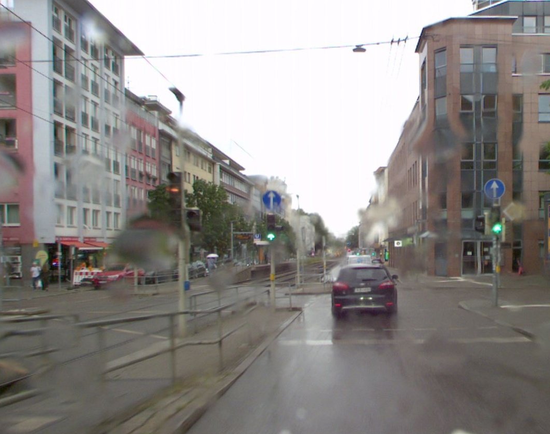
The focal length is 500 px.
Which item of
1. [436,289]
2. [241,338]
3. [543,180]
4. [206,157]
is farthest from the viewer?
[206,157]

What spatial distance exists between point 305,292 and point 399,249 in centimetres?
3408

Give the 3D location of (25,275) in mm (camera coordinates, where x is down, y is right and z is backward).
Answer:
(4159, -16811, -37638)

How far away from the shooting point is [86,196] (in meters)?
43.1

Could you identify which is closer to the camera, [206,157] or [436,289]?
[436,289]

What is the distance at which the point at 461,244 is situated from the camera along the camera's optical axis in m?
33.1

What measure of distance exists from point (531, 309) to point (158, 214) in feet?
134

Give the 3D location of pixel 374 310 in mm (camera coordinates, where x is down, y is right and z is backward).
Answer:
(2335, 2565, -12387)

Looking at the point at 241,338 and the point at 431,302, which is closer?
the point at 241,338

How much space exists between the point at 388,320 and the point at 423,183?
91.3ft

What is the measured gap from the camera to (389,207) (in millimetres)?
70478

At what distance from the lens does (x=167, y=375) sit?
281 inches

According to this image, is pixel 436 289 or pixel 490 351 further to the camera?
pixel 436 289

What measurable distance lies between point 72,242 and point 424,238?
2646 centimetres

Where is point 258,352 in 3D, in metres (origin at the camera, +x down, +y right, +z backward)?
(2.30, -0.23, -8.62)

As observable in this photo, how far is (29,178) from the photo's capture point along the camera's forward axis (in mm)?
37762

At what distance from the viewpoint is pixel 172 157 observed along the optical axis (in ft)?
209

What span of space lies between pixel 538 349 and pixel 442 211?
27665 mm

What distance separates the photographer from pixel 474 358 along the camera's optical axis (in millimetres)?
7304

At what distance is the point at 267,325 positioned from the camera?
12.2 m

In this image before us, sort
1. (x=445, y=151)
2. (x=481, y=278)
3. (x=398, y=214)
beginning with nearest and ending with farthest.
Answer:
(x=481, y=278) < (x=445, y=151) < (x=398, y=214)

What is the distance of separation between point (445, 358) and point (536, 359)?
1.33m

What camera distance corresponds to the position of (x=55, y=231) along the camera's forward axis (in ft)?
127
